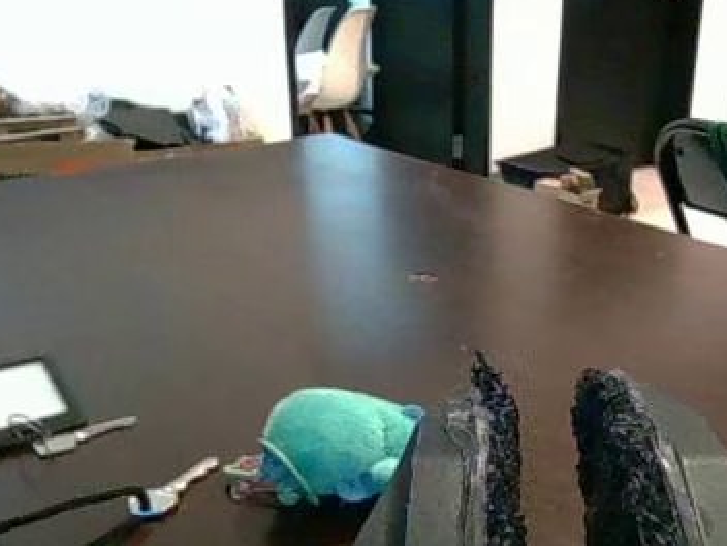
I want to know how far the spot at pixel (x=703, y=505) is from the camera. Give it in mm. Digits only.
77

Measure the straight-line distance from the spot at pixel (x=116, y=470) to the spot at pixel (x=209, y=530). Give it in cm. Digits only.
7.7

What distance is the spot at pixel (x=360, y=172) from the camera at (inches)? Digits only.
40.3

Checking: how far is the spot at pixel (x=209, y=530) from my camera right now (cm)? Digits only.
38.2

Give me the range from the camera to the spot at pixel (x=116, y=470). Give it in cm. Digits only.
43.4

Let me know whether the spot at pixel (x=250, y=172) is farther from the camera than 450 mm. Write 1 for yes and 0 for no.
1

